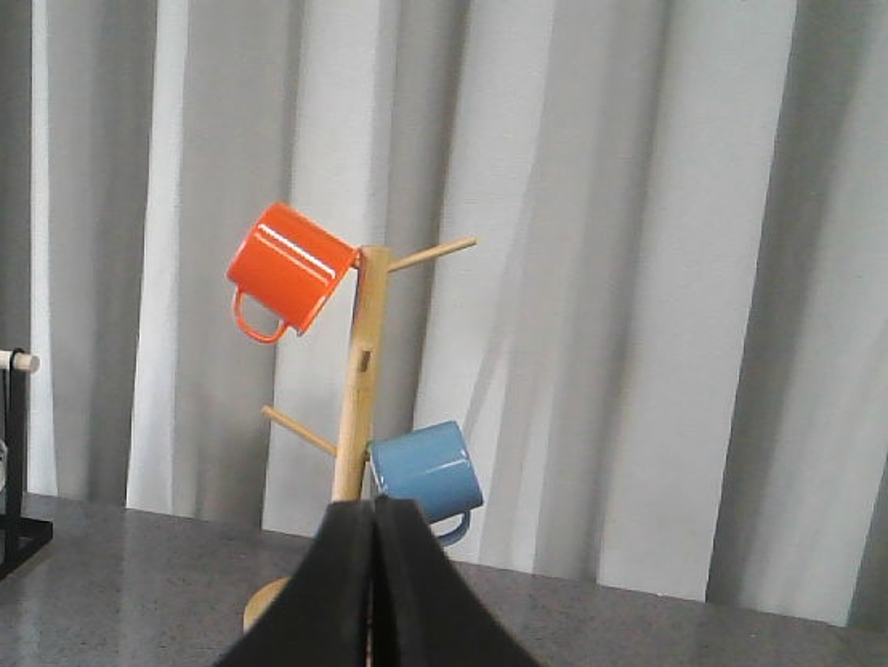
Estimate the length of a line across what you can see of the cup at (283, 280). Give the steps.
True span ≈ 6.8 cm
Opposite edges: (238, 251), (323, 305)
Span in pixels = √((323 - 238)² + (305 - 251)²) = 101 px
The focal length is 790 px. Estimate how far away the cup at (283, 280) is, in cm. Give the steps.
Distance = focal length × true span / span in pixels = 790 × 6.8 / 101 = 53.2 cm
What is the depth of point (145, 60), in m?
0.71
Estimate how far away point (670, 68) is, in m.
0.63
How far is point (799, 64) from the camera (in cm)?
62.5
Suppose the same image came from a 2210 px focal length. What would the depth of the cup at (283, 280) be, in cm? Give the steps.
Distance = focal length × true span / span in pixels = 2210 × 6.8 / 101 = 148.8 cm
